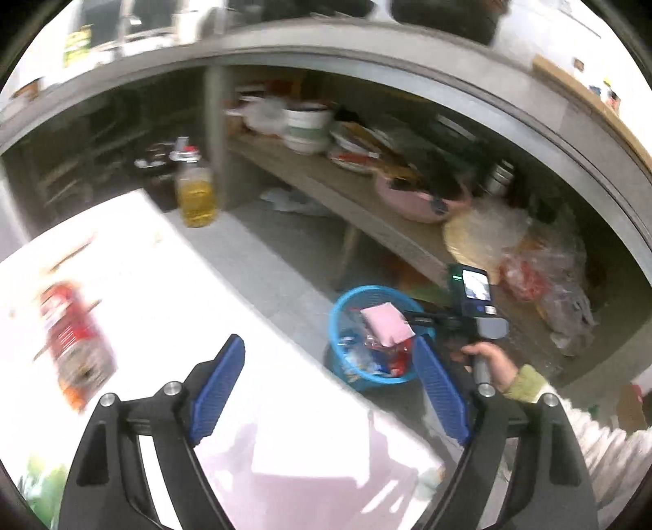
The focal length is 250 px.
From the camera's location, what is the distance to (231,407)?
0.548 ft

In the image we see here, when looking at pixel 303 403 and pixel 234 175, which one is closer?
pixel 303 403

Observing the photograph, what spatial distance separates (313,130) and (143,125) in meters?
0.964

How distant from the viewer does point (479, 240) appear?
0.461m

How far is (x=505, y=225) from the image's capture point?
430 millimetres

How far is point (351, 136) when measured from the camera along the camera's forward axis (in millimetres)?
531

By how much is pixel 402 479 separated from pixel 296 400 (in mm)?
112

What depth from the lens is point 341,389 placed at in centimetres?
19.4

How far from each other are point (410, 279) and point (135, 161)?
1.253 m

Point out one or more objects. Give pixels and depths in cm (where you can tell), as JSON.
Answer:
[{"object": "red can", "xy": [69, 342]}, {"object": "sponge", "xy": [387, 323], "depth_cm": 49.0}, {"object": "basket", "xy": [340, 314], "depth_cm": 58.7}]

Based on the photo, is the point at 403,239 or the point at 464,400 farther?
the point at 403,239

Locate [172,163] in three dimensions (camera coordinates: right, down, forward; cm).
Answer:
(-65.1, -47.1, 83.7)

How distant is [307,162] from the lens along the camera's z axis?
0.697 m

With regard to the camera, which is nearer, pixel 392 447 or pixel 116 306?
pixel 392 447

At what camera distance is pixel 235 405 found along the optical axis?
0.552 feet

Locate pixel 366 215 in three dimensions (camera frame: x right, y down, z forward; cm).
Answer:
(9.5, -13.8, 57.3)

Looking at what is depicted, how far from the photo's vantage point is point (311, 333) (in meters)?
0.743

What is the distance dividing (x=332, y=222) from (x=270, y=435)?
101.7 cm
